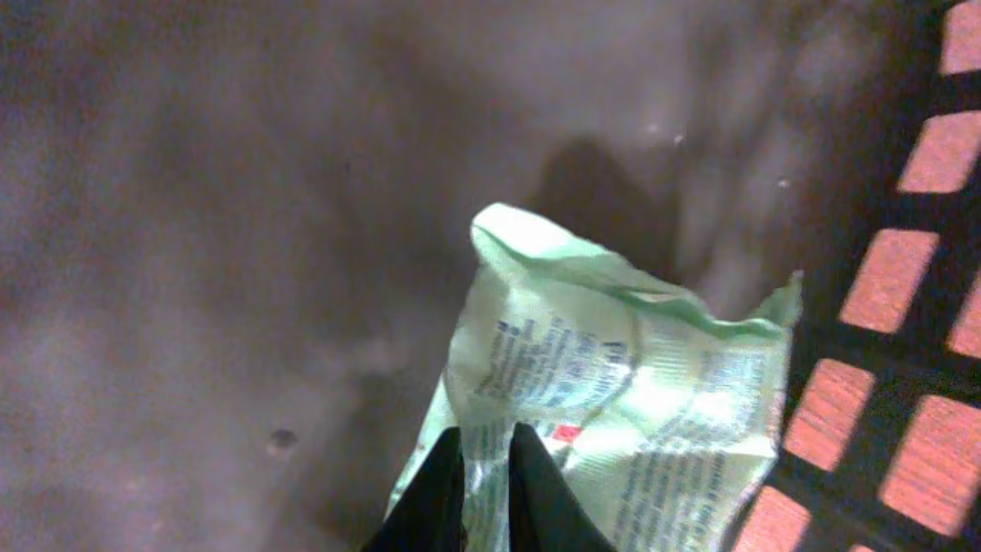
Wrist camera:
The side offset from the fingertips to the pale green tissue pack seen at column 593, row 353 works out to 0.02 m to the right.
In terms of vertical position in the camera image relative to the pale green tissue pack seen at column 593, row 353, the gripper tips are further down.
